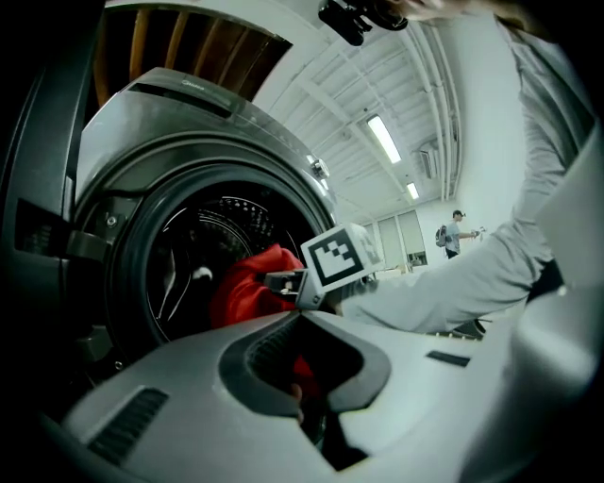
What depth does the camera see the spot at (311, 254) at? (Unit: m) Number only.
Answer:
0.17
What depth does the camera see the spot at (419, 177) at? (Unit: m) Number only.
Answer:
2.98
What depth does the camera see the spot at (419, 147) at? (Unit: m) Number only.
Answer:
2.05
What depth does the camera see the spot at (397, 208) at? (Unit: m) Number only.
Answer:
4.65
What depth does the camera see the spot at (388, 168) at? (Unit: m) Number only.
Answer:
2.50
